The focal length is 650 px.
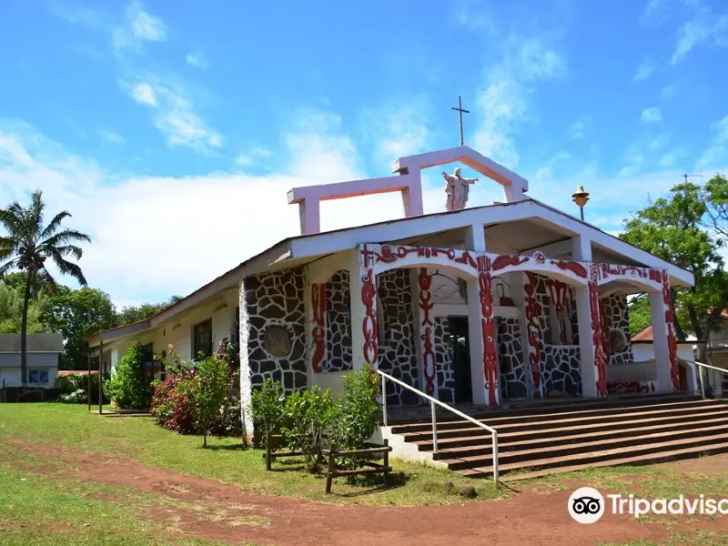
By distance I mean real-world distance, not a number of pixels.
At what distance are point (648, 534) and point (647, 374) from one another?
1105 centimetres

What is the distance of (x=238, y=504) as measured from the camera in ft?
23.9

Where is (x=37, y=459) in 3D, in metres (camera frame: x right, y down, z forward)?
(-4.96, 2.83, 9.83)

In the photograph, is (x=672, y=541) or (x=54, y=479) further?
(x=54, y=479)

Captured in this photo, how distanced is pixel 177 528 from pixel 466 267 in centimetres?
798

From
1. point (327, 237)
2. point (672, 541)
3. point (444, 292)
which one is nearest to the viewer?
point (672, 541)

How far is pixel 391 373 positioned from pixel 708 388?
12838mm

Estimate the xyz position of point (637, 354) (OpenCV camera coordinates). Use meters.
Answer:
(10.97, 3.27, 25.94)

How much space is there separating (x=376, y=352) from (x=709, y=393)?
33.9 feet

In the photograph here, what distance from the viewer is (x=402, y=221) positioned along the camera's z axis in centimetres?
1194

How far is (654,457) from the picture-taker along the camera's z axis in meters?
10.1

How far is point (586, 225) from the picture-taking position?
1487 centimetres

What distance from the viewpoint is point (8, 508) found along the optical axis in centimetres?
630

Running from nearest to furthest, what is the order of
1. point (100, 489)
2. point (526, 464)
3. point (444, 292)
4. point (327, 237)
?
point (100, 489), point (526, 464), point (327, 237), point (444, 292)

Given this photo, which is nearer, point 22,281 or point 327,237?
point 327,237

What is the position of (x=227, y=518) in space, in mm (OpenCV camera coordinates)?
(-1398, 2503, 6596)

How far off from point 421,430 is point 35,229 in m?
28.4

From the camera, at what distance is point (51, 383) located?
34.1 metres

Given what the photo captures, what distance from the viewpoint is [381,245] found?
11.5 meters

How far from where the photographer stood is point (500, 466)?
9081 millimetres

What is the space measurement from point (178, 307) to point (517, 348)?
8175mm

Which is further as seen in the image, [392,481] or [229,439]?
[229,439]

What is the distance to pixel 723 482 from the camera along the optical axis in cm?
833
